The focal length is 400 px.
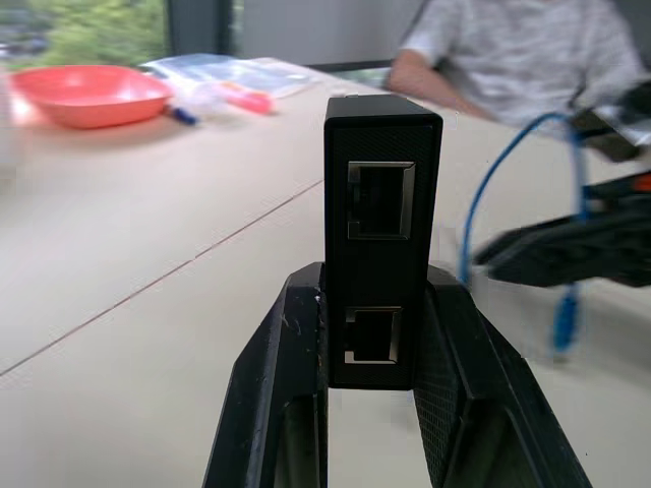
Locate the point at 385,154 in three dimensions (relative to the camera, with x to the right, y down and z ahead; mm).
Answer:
(11, -17, 73)

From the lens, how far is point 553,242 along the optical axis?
0.160 m

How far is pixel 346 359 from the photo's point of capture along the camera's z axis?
8.6 centimetres

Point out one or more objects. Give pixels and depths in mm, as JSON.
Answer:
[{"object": "person", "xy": [529, 51], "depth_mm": 836}, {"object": "box", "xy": [381, 233], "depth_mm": 77}]

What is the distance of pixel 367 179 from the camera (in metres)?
0.074

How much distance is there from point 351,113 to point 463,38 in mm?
939

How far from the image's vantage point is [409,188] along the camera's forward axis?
0.074 metres

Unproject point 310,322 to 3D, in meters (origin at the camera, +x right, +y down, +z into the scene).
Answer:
(-0.003, 0.013, 0.068)

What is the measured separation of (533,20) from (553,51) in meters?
0.076

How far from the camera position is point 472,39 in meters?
0.853

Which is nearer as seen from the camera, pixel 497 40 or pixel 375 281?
pixel 375 281

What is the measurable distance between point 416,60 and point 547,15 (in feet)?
0.917

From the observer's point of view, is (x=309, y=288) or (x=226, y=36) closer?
(x=309, y=288)

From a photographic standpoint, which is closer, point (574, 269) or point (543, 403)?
point (543, 403)

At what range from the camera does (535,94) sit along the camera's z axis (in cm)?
86.0

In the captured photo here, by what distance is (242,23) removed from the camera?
771 millimetres

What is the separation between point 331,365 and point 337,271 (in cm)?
2.1

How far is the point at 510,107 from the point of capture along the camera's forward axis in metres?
0.878
